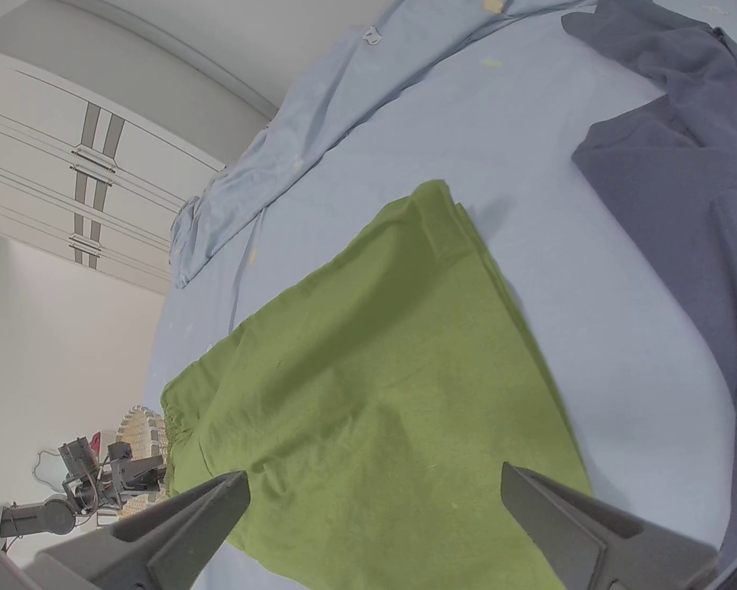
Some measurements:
how far away is the surface at (372, 459) from the camera in this shot
A rough figure will do. Don't use digits.
=> One hundred fifty-seven millimetres
If I'm looking through this camera, how far away is the surface at (577, 306)? A rough figure will do. Don't use digits.
=> One hundred twenty-eight millimetres
What's the range from the camera to the surface at (494, 417)? A rough figure will do. Don't use digits.
=> One hundred twenty-nine millimetres
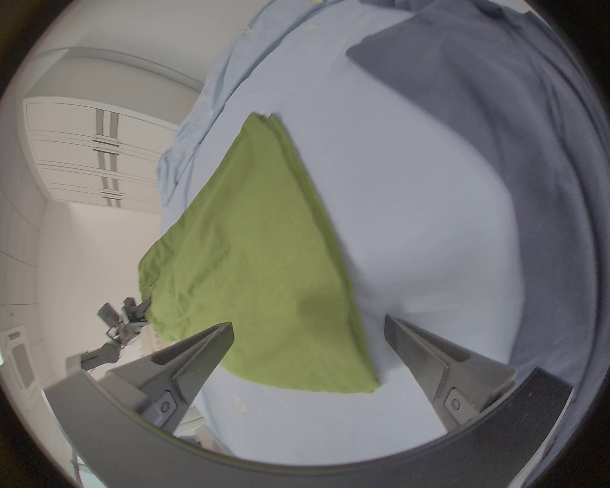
how far away is the surface at (287, 360) from the camera in this shot
A rough figure will do. Don't use digits.
=> One hundred seventeen millimetres
If I'm looking through this camera, how far away is the surface at (312, 112)? A rough figure will do. Don't use digits.
=> One hundred twenty-eight millimetres
What's the range from the camera to the surface at (363, 335)? A rough figure will do. Don't use digits.
=> Eighty-eight millimetres
